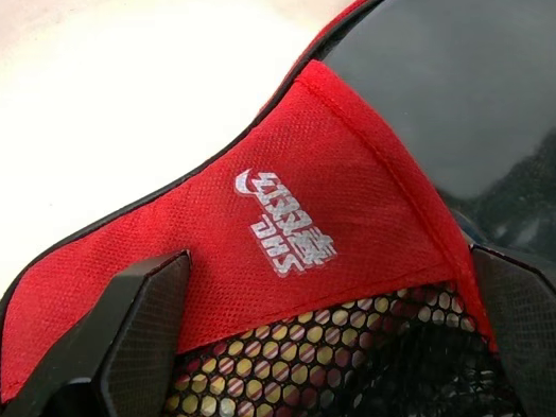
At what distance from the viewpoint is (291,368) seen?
0.291 ft

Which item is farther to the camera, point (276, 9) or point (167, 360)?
point (276, 9)

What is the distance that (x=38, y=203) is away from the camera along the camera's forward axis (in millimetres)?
136

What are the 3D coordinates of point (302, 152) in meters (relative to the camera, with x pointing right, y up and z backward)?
(0.007, 0.015, -0.112)

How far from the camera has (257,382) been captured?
0.286ft

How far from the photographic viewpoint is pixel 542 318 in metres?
0.07

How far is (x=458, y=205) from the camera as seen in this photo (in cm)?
11.2

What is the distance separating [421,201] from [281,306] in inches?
1.66

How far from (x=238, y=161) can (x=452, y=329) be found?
0.223ft

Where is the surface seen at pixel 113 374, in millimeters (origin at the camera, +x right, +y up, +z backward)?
(-25, -25, -61)

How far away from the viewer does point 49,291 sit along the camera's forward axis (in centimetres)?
10.6

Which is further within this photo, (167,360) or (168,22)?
(168,22)

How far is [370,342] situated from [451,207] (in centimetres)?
4.5

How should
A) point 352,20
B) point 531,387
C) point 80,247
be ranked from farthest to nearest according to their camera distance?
point 352,20
point 80,247
point 531,387

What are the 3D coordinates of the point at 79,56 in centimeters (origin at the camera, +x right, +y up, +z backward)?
(-7.9, 6.0, -16.9)

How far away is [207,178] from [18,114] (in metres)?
0.09

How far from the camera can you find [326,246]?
0.10 meters

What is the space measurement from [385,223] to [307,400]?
0.148 ft

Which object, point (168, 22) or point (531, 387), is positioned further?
point (168, 22)

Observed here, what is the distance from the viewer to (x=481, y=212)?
0.11 metres

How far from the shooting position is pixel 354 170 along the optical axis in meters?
0.11

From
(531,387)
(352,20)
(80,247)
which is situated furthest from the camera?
(352,20)

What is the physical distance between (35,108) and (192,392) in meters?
0.13
